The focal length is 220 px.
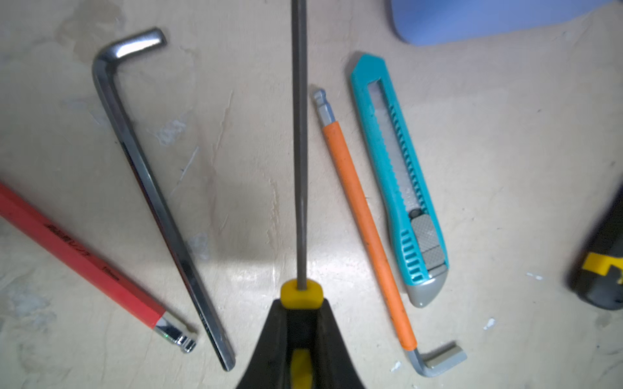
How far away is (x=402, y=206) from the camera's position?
141 millimetres

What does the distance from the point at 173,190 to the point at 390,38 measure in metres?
0.170

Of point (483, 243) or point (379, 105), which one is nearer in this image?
point (379, 105)

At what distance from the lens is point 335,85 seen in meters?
0.143

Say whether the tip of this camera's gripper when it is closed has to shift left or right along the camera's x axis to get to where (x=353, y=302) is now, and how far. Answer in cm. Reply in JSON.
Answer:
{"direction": "right", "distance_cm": 4.0}

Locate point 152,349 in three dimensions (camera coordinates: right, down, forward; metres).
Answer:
(-0.098, 0.102, 0.146)

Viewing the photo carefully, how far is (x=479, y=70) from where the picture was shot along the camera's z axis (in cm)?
15.2

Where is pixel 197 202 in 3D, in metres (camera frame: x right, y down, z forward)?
(-0.065, 0.009, 0.141)

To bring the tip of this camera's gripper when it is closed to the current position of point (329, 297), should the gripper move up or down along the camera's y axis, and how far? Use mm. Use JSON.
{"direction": "down", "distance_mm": 21}

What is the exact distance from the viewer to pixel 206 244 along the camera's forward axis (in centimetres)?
14.4

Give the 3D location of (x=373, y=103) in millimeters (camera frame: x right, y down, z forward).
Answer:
(48, -50, 139)

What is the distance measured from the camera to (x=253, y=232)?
14.6cm

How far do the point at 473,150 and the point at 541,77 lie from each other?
0.228 ft

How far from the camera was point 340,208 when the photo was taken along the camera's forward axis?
150mm

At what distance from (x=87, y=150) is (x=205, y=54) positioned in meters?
0.091

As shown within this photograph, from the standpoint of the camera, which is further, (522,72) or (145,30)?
(522,72)

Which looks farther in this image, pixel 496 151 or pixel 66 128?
pixel 496 151

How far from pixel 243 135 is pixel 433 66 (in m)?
0.136

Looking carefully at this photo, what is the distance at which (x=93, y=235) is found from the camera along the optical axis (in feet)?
0.447

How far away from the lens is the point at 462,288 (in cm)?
16.4

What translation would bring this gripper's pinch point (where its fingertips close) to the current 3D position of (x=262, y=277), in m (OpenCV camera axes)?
(-0.024, 0.006, 0.055)

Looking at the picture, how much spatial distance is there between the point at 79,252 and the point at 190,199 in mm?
68

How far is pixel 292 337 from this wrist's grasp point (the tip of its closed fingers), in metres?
0.022

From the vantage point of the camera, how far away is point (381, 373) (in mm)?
163

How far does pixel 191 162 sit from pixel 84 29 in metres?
0.092
